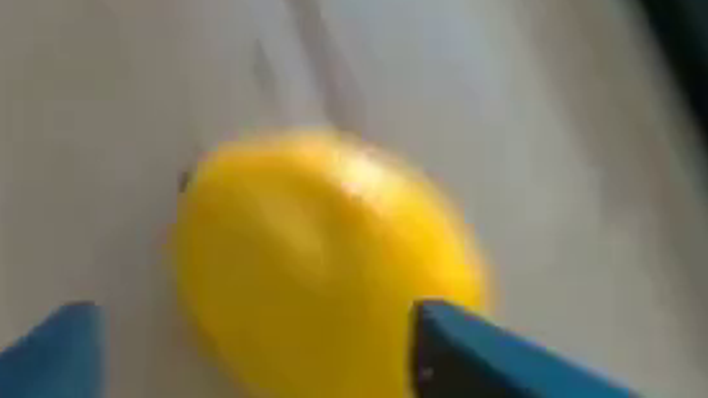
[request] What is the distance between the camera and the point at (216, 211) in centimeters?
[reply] 16.3 cm.
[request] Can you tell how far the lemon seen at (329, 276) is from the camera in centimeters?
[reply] 15.6 cm.
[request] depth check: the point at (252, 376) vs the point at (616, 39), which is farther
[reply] The point at (616, 39).
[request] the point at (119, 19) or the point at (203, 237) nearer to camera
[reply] The point at (203, 237).
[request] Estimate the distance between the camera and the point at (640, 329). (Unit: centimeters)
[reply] 21.9 cm.
